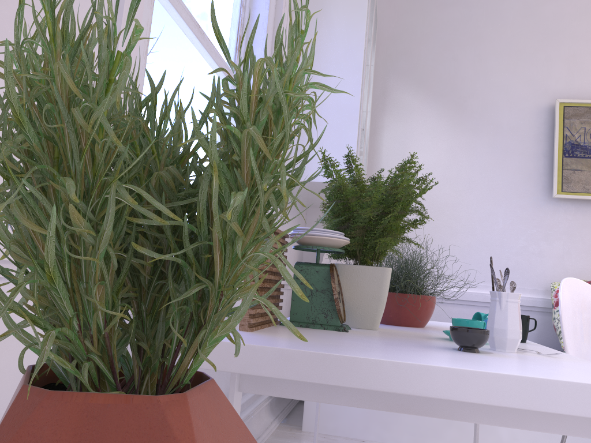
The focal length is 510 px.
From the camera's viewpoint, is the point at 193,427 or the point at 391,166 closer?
the point at 193,427

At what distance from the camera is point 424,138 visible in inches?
134

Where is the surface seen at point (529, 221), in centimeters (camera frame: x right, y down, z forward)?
(147, 0, 321)

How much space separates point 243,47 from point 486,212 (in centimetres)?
188

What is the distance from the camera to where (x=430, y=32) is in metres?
3.50

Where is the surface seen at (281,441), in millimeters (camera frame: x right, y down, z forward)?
(-65, 1019, 2369)

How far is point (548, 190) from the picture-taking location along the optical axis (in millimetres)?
3220

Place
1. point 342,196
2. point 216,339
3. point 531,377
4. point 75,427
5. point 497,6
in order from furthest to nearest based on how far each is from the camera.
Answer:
1. point 497,6
2. point 342,196
3. point 531,377
4. point 216,339
5. point 75,427

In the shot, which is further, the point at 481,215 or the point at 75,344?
the point at 481,215

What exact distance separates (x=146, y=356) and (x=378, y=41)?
3.60 metres

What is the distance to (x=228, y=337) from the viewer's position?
10.2 inches

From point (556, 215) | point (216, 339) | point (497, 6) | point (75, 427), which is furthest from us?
point (497, 6)

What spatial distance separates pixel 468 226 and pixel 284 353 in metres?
2.69

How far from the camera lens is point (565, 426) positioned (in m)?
0.84

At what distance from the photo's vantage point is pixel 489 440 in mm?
2408

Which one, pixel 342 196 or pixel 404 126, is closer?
pixel 342 196

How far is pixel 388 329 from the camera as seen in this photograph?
151 centimetres

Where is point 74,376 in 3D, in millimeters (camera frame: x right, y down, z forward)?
(-102, 71, 236)

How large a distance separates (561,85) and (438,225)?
1.20 meters

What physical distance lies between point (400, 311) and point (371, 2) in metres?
1.81

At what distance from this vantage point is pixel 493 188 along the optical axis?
3281mm

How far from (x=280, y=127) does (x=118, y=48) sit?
0.90m

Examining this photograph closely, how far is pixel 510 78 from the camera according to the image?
11.0 feet
